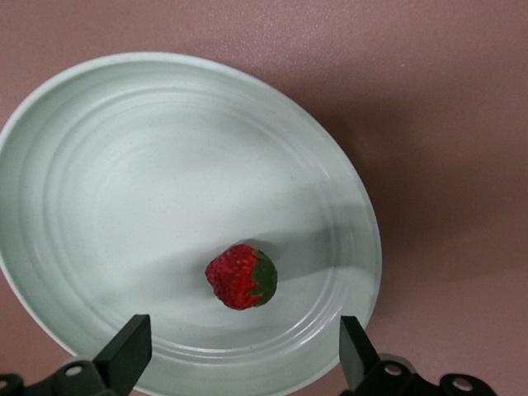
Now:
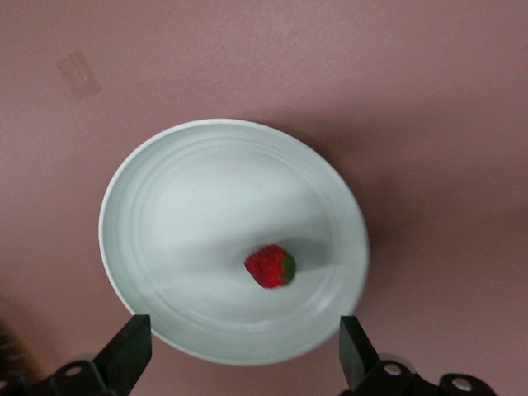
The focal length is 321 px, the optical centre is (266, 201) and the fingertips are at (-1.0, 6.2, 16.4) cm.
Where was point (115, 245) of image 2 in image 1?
[28, 257]
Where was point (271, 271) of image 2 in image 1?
[236, 286]
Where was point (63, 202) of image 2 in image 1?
out of view
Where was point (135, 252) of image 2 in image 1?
[61, 265]
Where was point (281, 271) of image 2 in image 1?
[252, 284]
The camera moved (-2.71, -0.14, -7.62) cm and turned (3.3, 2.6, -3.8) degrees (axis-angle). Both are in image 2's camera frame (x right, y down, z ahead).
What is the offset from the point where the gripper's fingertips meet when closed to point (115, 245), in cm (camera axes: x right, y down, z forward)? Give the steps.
Same point in image 1: (28, 257)
Lens distortion: small
Corrected for the turn = (28, 257) rotated by (-3.3, -2.6, 3.8) degrees = (-2, 261)
Disparity in x = -2 - 115 = -117 px
Pixels from centre = -2 - 266 = -268 px
Depth = (focal length * move right - pixels from centre * move ahead) / disparity = (321 * (-2.71) - (-268) * (-7.62)) / (-117) = (-869.91 - 2042.16) / (-117) = -2912.07 / (-117) = 24.9 cm
Right of the camera = (x - centre x) * depth / focal length = (115 - 266) * 24.9 / 321 = -11.7 cm
Down from the camera = (y - centre y) * depth / focal length = (245 - 201) * 24.9 / 321 = 3.4 cm
Offset = (right, down, depth) - fingertips = (-11.7, 3.4, 24.9) - (-1.0, 6.2, 16.4) = (-10.7, -2.8, 8.5) cm
Would the fingertips close on that exact spot? no
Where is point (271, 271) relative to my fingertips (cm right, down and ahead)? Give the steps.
Same point in image 1: (236, 286)
Lens distortion: small
Corrected for the turn = (236, 286) rotated by (-3.3, -2.6, 3.8) degrees = (214, 304)
Disparity in x = 214 - 271 = -57 px
Pixels from centre = 214 - 266 = -52 px
Depth = (focal length * move right - pixels from centre * move ahead) / disparity = (321 * (-2.71) - (-52) * (-7.62)) / (-57) = (-869.91 - 396.24) / (-57) = -1266.15 / (-57) = 22.2 cm
Right of the camera = (x - centre x) * depth / focal length = (271 - 266) * 22.2 / 321 = 0.3 cm
Down from the camera = (y - centre y) * depth / focal length = (271 - 201) * 22.2 / 321 = 4.8 cm
Offset = (right, down, depth) - fingertips = (0.3, 4.8, 22.2) - (-1.0, 6.2, 16.4) = (1.3, -1.4, 5.8) cm
Would the fingertips close on that exact spot? no
